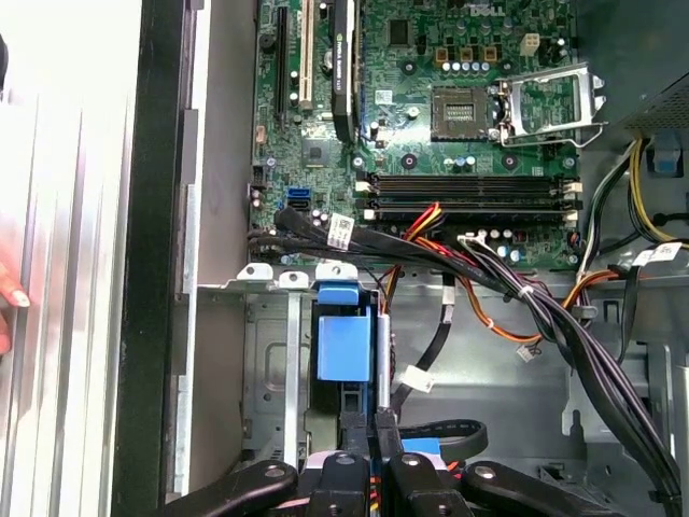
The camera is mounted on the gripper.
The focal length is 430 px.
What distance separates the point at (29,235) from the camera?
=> Approx. 35.2 cm.
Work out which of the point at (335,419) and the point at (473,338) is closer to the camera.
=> The point at (335,419).
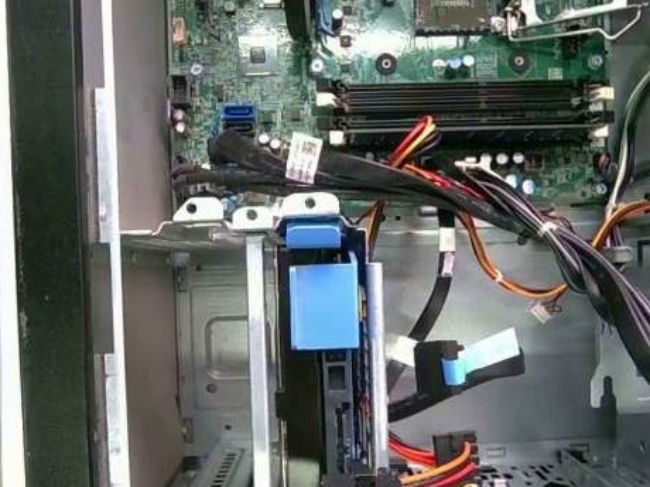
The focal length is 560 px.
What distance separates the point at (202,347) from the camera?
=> Approx. 32.2 cm.
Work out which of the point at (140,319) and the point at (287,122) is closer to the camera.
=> The point at (140,319).
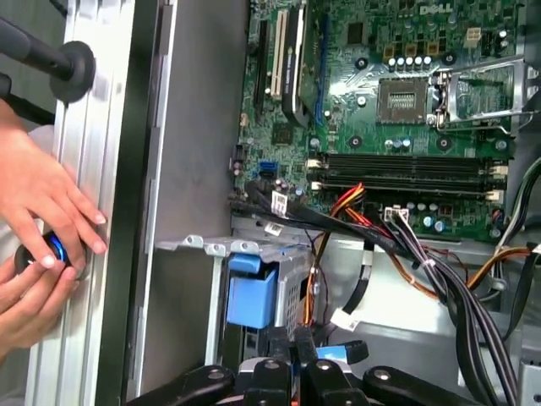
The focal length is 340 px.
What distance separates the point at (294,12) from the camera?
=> Approx. 26.4 cm.
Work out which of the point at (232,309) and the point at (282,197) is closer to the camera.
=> The point at (232,309).
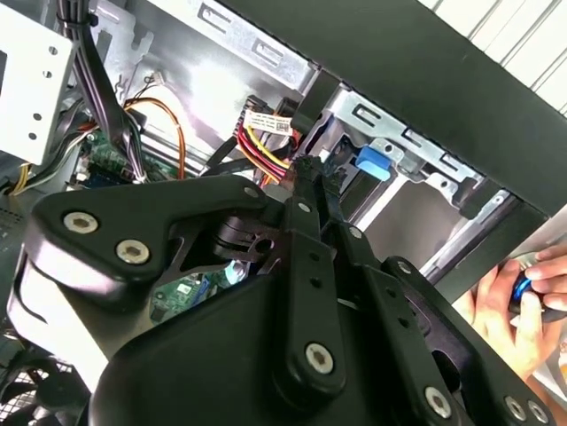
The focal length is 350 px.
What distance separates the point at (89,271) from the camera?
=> Approx. 6.5 cm.
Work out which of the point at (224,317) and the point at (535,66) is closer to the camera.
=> The point at (224,317).
